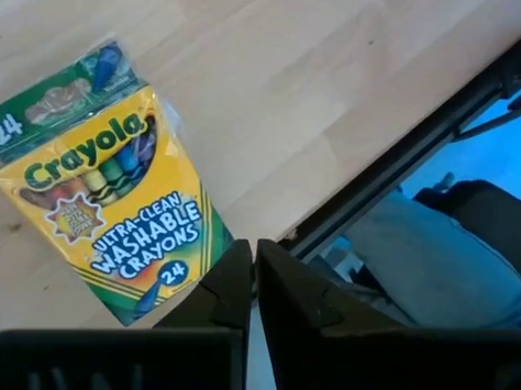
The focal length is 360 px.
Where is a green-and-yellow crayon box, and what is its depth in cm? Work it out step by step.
Location: (104, 187)
Edge pixels: (59, 249), (195, 171)
Span in pixels = sqrt((195 - 59)**2 + (249 - 171)**2) = 157 px
Real span ~ 7.0 cm
Distance from the camera = focal length * real span / span in pixels = 360 * 7.0 / 157 = 16.1 cm
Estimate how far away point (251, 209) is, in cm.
22.3
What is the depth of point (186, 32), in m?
0.171
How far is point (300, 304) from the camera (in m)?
0.064
